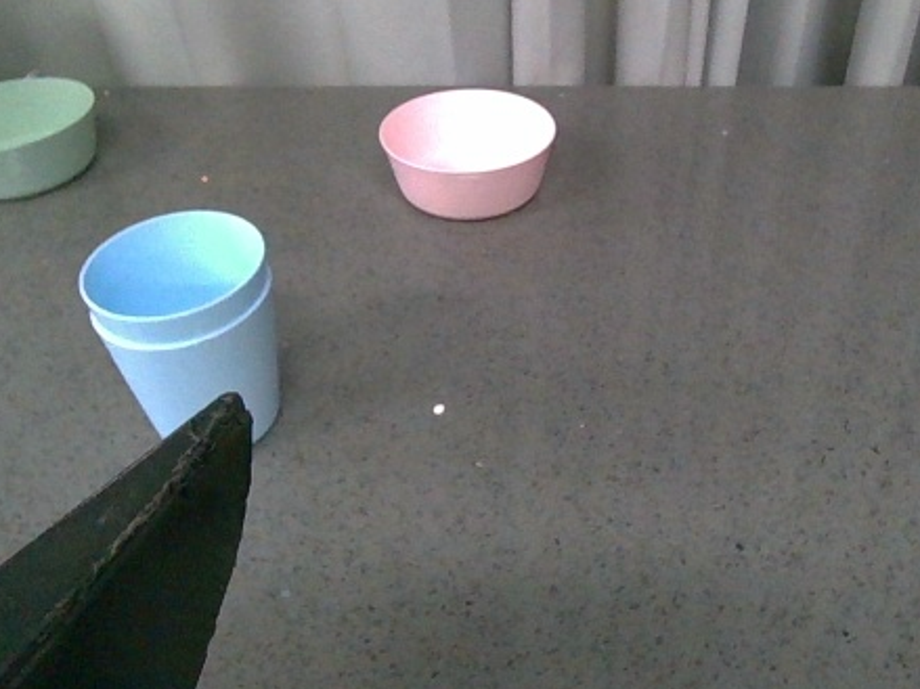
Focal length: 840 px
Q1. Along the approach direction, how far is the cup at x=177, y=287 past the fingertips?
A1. About 25.3 centimeters.

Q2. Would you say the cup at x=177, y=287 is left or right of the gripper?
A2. Pretty sure it's left.

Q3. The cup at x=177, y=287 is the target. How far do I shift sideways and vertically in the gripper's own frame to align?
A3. Move 17.5 centimeters to the left and 15.5 centimeters down.

